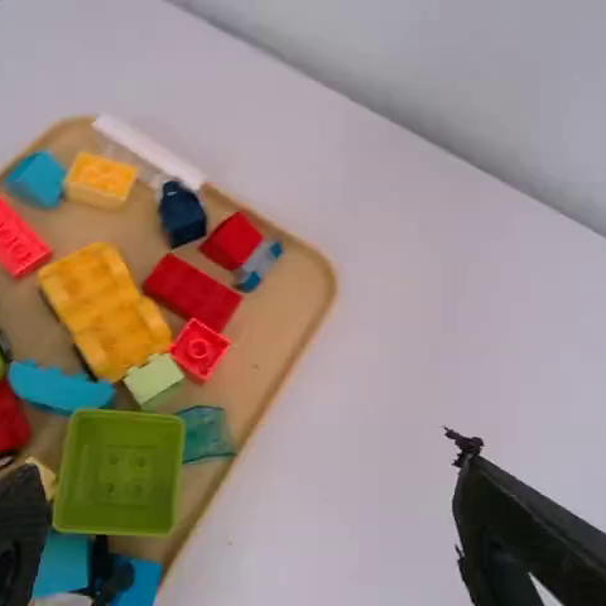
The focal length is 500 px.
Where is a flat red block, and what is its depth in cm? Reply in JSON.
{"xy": [193, 289], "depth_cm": 34.8}
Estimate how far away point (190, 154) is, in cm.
42.5
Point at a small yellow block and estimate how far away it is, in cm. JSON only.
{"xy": [99, 181], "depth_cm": 37.2}
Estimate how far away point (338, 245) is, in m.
0.41
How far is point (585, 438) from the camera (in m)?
0.37
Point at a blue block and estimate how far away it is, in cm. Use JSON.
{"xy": [37, 178], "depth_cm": 36.1}
